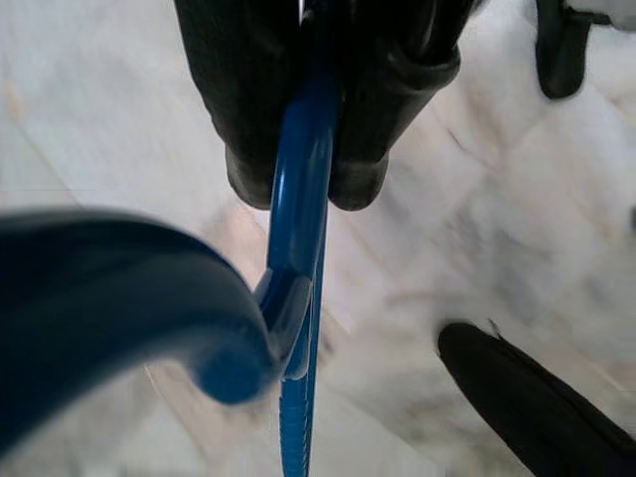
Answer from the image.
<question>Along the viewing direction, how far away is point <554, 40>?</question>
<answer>22.6 inches</answer>
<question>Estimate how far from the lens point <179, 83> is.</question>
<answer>23.3 inches</answer>
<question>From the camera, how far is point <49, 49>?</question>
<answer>23.0 inches</answer>
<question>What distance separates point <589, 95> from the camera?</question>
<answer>23.7 inches</answer>
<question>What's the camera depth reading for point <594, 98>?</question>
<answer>23.7 inches</answer>
